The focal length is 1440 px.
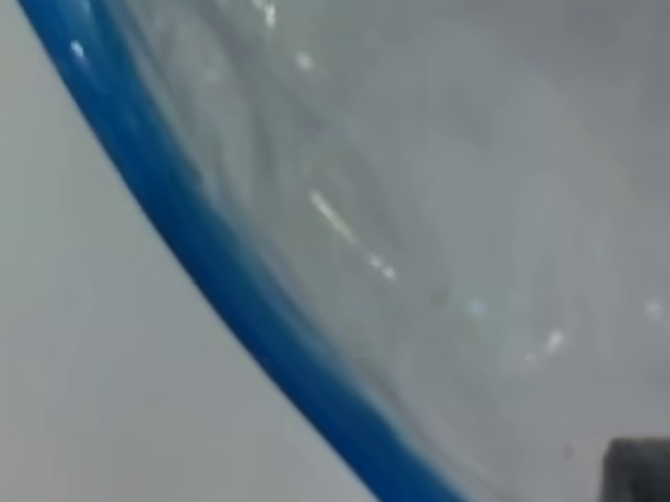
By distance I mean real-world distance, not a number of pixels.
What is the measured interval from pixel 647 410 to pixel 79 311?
0.338 ft

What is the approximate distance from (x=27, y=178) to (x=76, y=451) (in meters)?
0.05

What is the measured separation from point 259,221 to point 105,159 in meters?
0.03

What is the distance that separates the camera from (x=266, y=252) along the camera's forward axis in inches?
8.31

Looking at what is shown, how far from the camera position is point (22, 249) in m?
0.24

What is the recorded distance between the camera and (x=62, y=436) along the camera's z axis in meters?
0.24

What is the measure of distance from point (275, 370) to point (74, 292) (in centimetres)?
4.5

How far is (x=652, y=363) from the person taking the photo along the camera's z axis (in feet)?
0.54

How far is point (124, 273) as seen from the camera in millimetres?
227

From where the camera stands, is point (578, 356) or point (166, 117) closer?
point (578, 356)

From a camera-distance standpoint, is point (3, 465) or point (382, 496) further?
point (3, 465)

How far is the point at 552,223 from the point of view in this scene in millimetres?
171

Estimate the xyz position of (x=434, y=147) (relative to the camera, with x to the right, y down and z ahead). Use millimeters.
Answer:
(13, -14, 192)

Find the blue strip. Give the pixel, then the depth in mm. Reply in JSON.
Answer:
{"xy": [226, 290], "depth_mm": 214}

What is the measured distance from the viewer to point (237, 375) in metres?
0.21

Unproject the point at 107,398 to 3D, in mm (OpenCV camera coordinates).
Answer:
(-37, 24, 232)

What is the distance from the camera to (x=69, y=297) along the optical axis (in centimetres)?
23.7
